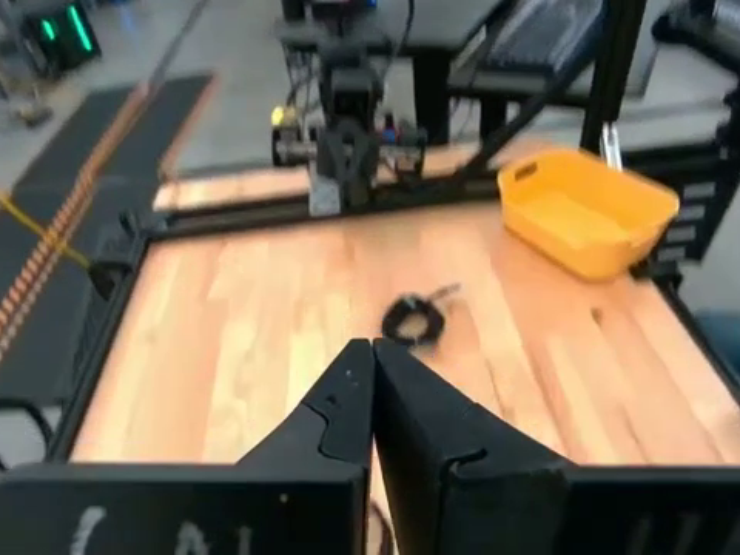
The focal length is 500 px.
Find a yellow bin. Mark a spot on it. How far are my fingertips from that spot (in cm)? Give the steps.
Where the fingertips would meet: at (371, 369), depth ≈ 11.0 cm
Yellow bin: at (586, 210), depth ≈ 74.0 cm
Forward = object depth - fingertip depth = 74.0 - 11.0 = 63.0 cm
Right of the fingertips ≈ 38.0 cm
Down from the fingertips ≈ -12.6 cm
Straight-line distance = √(forward² + right² + down²) = √(63.0² + 38.0² + (-12.6)²) = 74.6 cm
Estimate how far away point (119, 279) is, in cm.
77.6
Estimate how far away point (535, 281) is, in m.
0.663
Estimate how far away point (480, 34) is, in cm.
103.1
